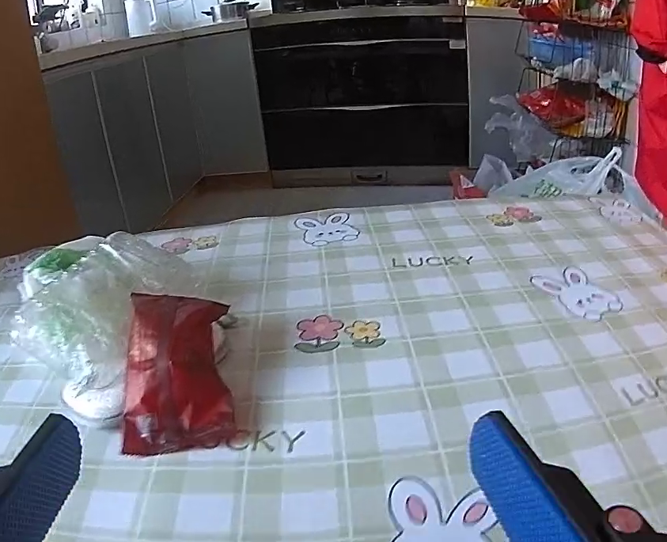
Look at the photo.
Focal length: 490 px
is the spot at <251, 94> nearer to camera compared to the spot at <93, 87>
No.

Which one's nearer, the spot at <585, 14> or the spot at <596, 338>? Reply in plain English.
The spot at <596, 338> is closest.

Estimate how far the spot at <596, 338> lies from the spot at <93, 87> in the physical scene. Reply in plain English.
It comes to 59.4 inches.

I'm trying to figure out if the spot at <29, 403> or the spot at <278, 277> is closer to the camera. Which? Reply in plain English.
Going with the spot at <29, 403>.

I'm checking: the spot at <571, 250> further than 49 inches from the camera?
No.

